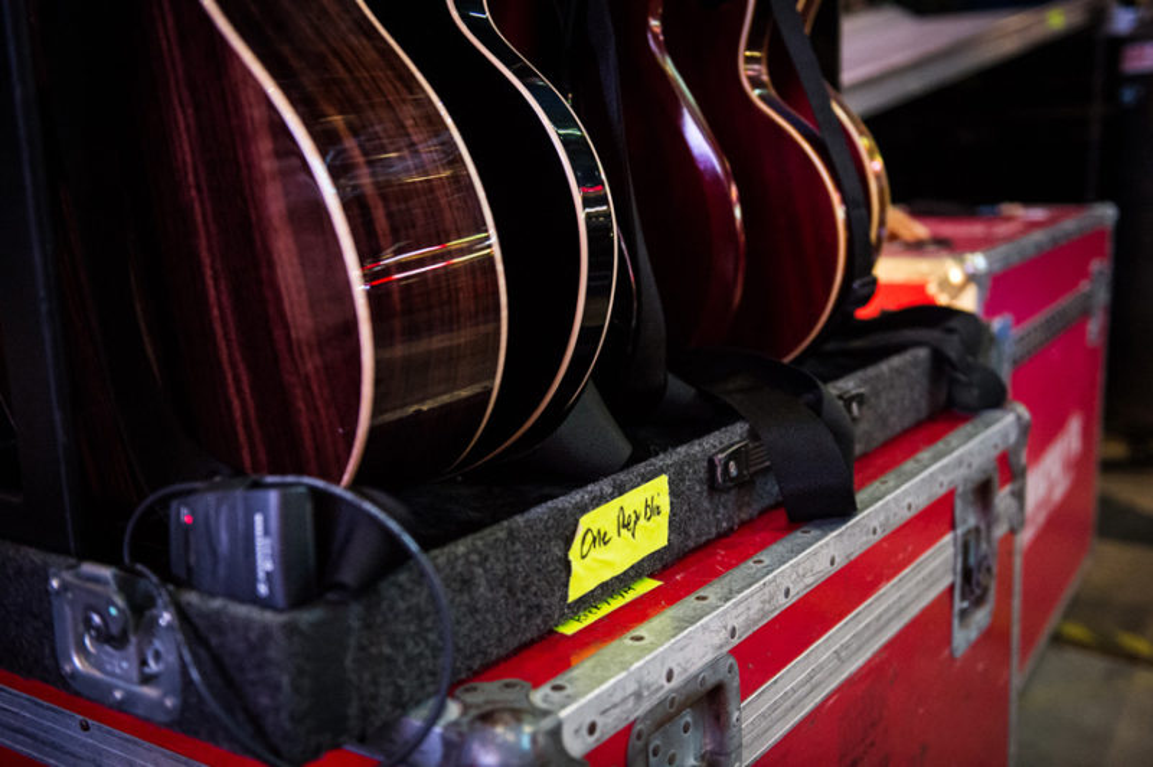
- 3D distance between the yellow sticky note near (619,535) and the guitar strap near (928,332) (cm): 47.8
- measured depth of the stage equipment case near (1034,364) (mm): 2029
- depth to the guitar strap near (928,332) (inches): 53.6
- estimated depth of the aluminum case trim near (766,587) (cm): 103.7
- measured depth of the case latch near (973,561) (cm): 139.3
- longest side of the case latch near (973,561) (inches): 6.2
